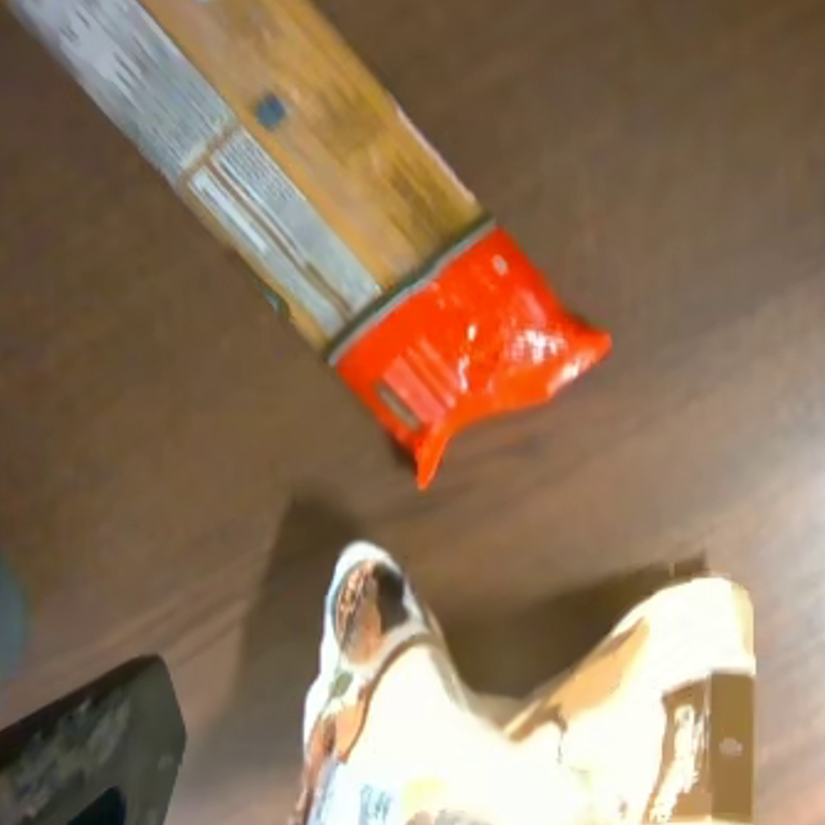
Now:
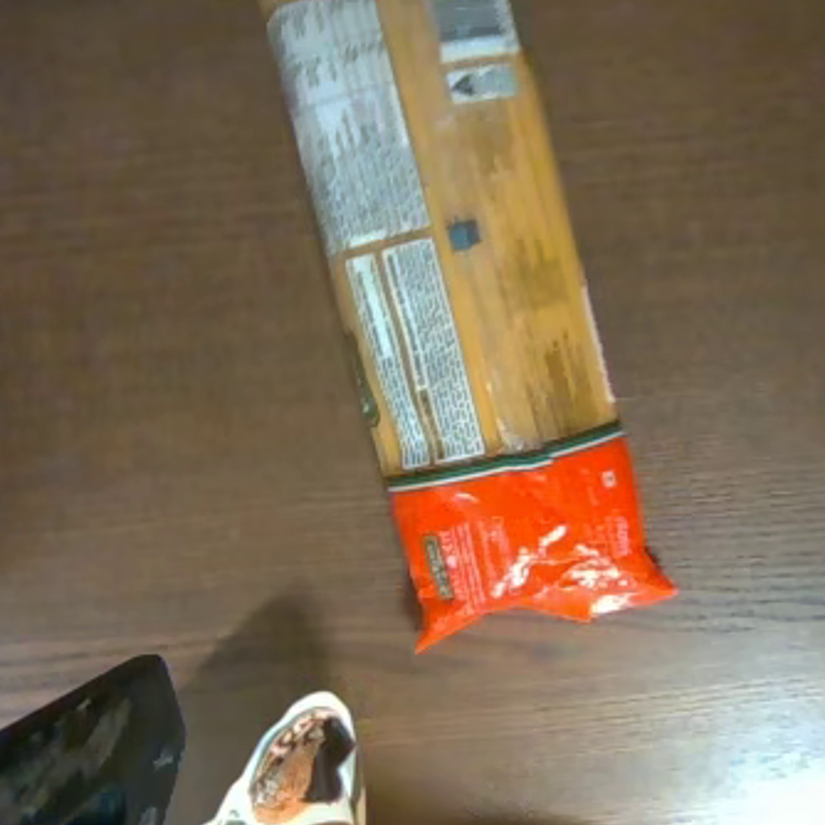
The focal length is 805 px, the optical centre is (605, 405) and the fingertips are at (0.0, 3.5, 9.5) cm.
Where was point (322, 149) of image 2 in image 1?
[114, 95]
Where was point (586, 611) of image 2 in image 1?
[543, 390]
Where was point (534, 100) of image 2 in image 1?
out of view
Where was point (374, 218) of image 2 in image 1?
[188, 135]
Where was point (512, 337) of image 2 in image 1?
[355, 180]
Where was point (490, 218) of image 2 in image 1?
[285, 86]
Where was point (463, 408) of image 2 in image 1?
[345, 260]
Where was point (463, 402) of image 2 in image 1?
[343, 255]
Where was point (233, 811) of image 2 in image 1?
[337, 669]
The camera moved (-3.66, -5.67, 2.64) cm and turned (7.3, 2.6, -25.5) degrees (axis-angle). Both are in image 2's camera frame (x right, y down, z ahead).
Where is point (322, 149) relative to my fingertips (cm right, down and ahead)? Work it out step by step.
In image 1: (114, 95)
Lens distortion: small
With the camera's turn undone = (114, 95) rotated by (-7.3, -2.6, 25.5) degrees = (248, 19)
Disparity in y = 19 − 149 = -130 px
Pixels from centre = 19 − 405 = -386 px
Depth = (focal length × move down − pixels from centre × move ahead) ÷ disparity = (805 × (-5.67) − (-386) × 2.64) ÷ (-130) = (-4564.35 − (-1019.04)) ÷ (-130) = -3545.31 ÷ (-130) = 27.3 cm
Right of the camera = (x − centre x) × depth ÷ focal length = (322 − 605) × 27.3 ÷ 805 = -9.6 cm
Down from the camera = (y − centre y) × depth ÷ focal length = (149 − 405) × 27.3 ÷ 805 = -8.7 cm
From the fingertips = (right, down, depth) − fingertips = (-9.6, -8.7, 27.3) − (0.0, 3.5, 9.5) = (-9.6, -12.2, 17.8) cm
Between the fingers? no
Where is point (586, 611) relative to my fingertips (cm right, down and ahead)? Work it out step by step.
In image 1: (543, 390)
Lens distortion: small
With the camera's turn undone = (543, 390) rotated by (-7.3, -2.6, 25.5) degrees = (497, 456)
Disparity in y = 456 − 611 = -155 px
Pixels from centre = 456 − 405 = 51 px
Depth = (focal length × move down − pixels from centre × move ahead) ÷ disparity = (805 × (-5.67) − 51 × 2.64) ÷ (-155) = (-4564.35 − 134.64) ÷ (-155) = -4698.99 ÷ (-155) = 30.3 cm
Right of the camera = (x − centre x) × depth ÷ focal length = (586 − 605) × 30.3 ÷ 805 = -0.7 cm
Down from the camera = (y − centre y) × depth ÷ focal length = (611 − 405) × 30.3 ÷ 805 = 7.8 cm
From the fingertips = (right, down, depth) − fingertips = (-0.7, 7.8, 30.3) − (0.0, 3.5, 9.5) = (-0.7, 4.3, 20.8) cm
Between the fingers? no
